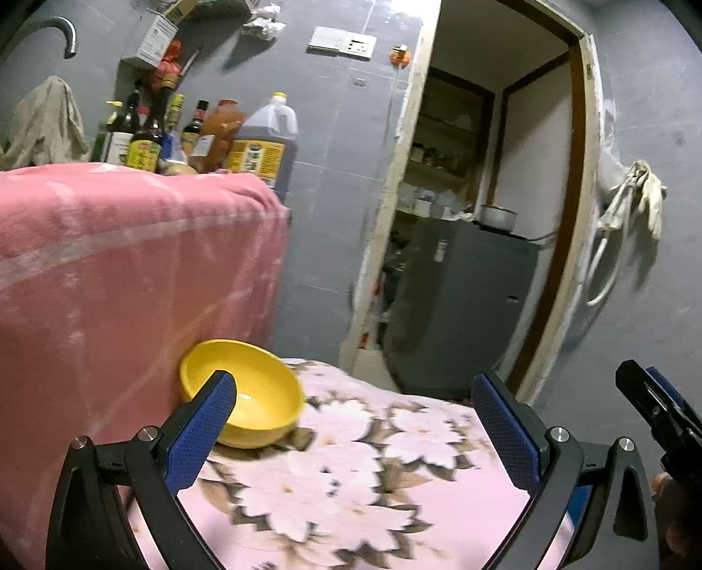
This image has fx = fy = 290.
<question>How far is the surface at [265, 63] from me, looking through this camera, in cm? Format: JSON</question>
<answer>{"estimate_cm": 56.5}</answer>
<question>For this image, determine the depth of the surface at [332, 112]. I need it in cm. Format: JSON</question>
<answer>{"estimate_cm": 61.7}</answer>
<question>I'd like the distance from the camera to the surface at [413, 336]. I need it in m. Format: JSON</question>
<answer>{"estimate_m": 1.290}</answer>
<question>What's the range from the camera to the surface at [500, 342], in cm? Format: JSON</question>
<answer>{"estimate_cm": 121.2}</answer>
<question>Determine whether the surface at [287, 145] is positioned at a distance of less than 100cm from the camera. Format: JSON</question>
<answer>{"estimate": true}</answer>
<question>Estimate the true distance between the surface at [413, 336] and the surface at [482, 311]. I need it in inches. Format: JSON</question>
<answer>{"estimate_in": 13.6}</answer>
